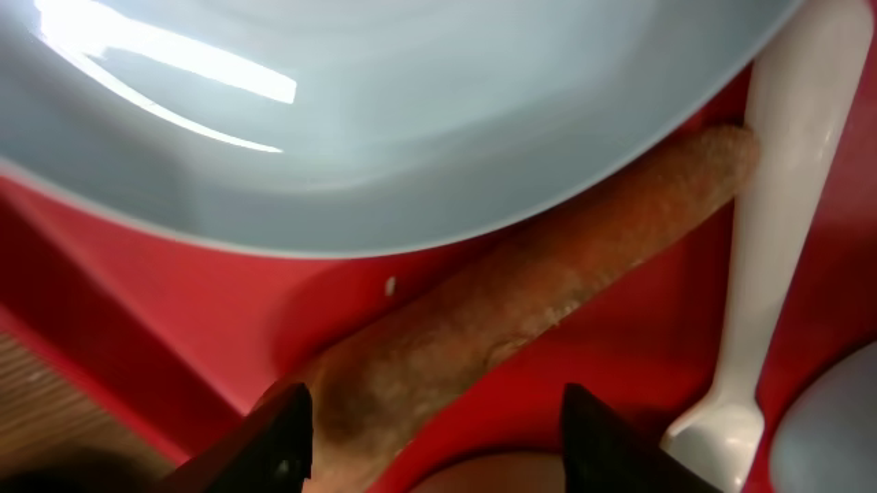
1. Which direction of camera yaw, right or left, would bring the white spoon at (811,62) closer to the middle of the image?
Right
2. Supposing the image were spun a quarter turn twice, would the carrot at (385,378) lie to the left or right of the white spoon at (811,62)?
Right
